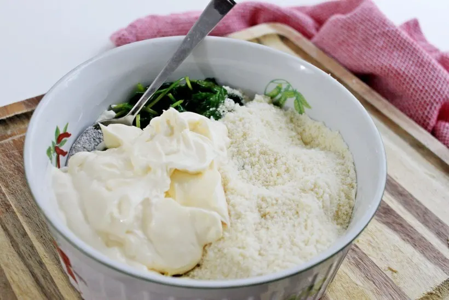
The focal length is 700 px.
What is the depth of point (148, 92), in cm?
50.9
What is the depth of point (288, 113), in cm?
52.4
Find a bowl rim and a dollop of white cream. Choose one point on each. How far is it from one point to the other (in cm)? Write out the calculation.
Bowl rim: at (201, 282), depth ≈ 37.1 cm
Dollop of white cream: at (149, 192), depth ≈ 42.9 cm
Difference in the image plane ≈ 5.6 cm
Depth difference = 42.9 − 37.1 = 5.8 cm
Total distance = √(difference in the image plane² + depth difference²) = √(5.6² + 5.8²) = 8.1 cm
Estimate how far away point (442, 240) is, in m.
0.502
